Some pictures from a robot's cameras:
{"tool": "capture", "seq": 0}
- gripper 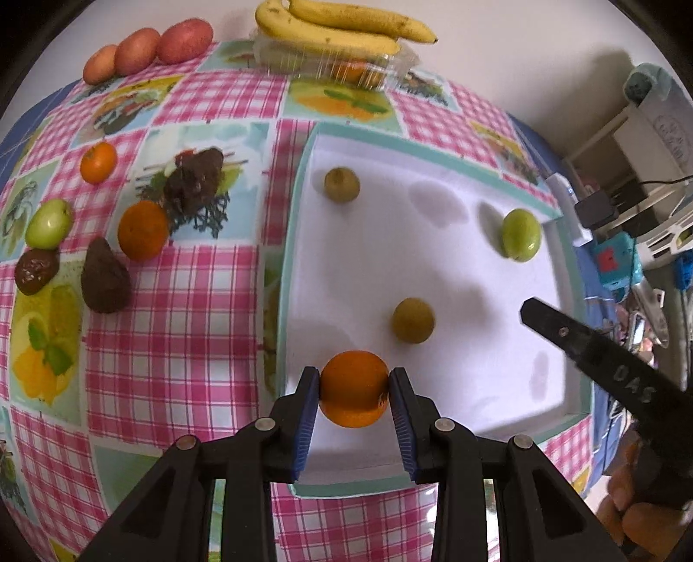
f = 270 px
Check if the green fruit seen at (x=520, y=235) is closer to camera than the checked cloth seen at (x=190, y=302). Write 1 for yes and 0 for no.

0

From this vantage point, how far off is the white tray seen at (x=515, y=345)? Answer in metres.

0.190

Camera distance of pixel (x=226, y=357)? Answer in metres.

0.133

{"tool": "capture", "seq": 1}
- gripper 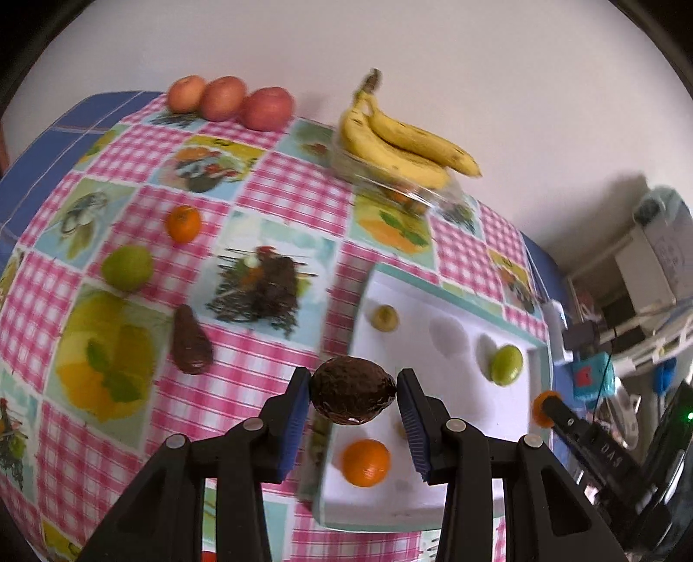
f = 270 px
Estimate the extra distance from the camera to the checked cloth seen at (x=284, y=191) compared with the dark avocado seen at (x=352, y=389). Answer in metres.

0.171

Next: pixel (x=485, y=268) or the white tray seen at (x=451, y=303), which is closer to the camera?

white tray seen at (x=451, y=303)

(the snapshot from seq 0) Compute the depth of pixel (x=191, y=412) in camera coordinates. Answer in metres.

0.118

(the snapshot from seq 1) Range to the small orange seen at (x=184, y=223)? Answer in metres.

0.189

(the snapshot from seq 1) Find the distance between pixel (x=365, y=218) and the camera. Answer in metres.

0.299

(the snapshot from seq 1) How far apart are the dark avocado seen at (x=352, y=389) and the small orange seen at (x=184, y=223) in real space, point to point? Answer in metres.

0.198

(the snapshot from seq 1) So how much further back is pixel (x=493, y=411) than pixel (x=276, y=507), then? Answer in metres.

0.107

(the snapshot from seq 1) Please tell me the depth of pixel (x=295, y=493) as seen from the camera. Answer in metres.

0.162

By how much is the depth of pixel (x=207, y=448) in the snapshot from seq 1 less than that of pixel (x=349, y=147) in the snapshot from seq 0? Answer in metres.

0.116

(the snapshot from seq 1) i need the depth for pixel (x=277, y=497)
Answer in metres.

0.156

